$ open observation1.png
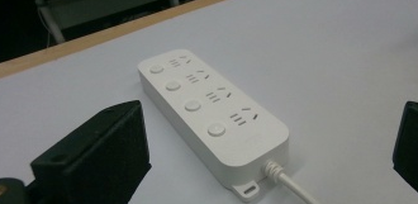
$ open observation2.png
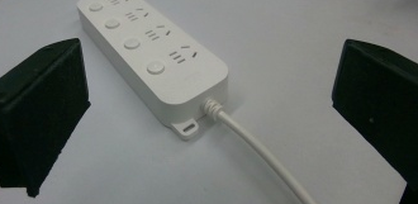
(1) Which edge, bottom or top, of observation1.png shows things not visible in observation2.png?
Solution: top
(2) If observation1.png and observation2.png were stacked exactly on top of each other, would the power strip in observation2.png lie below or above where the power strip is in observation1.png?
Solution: above
